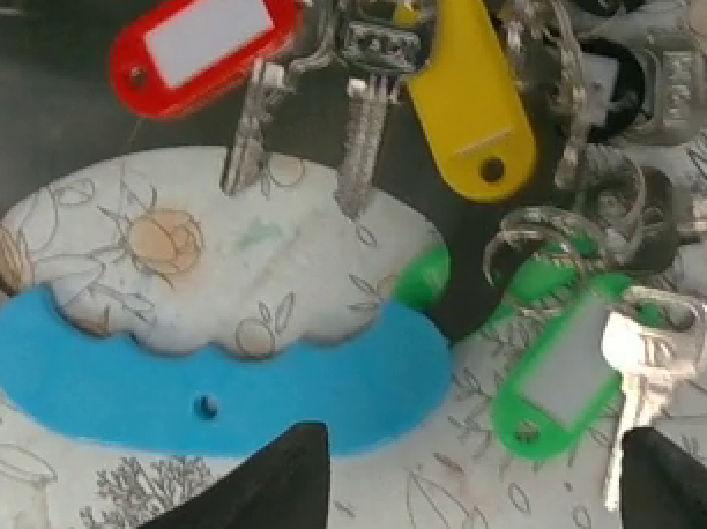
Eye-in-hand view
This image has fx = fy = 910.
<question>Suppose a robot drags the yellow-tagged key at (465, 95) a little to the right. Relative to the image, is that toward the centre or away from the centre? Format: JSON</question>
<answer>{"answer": "away from the centre"}</answer>
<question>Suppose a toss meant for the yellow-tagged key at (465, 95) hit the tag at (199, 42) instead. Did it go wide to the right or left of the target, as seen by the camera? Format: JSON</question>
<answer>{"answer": "left"}</answer>
